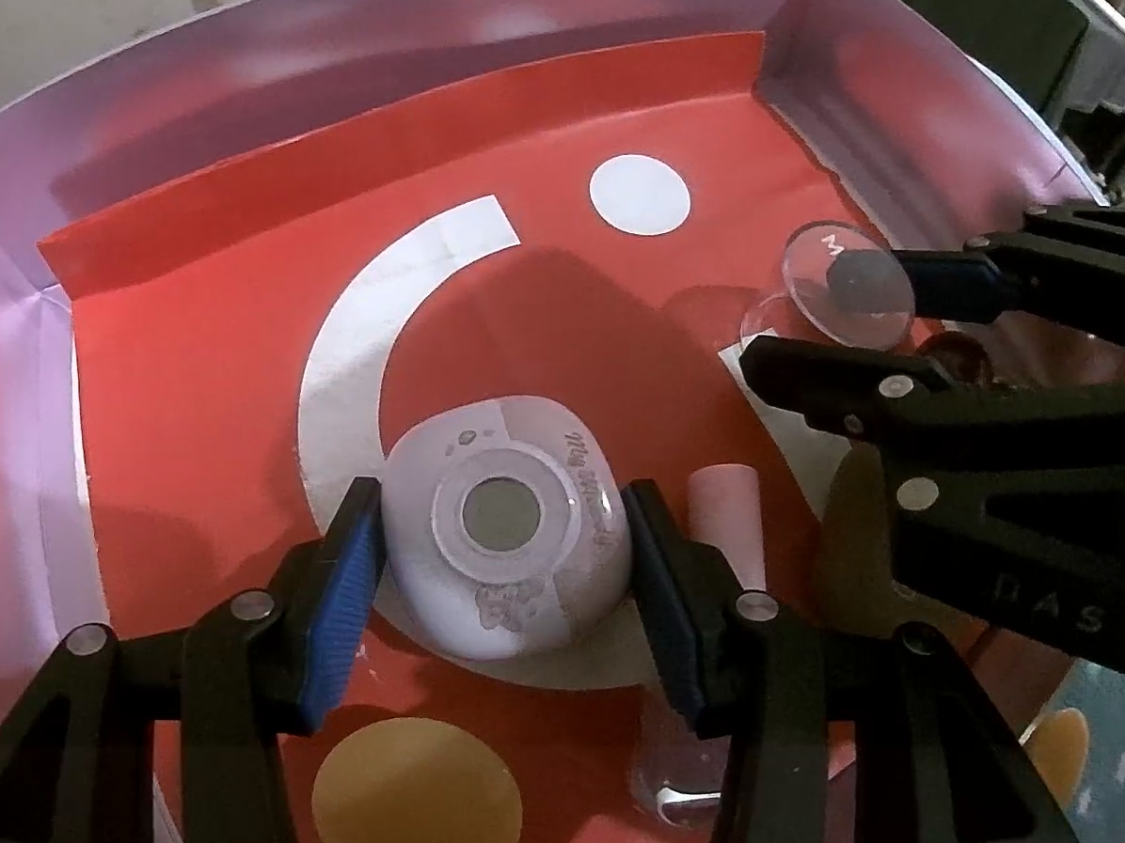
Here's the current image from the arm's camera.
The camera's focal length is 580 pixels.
Looking at the lilac rounded case at pixel (506, 522), how wide is it?
43 mm
What's the camera depth reading for the lilac rounded case at pixel (506, 522)?
99 mm
Estimate the distance from the camera to the cup at pixel (849, 297).
117 mm
How do the yellow disc at pixel (417, 809) and the pink tube at pixel (727, 522) compare, which is closer to the camera?
the yellow disc
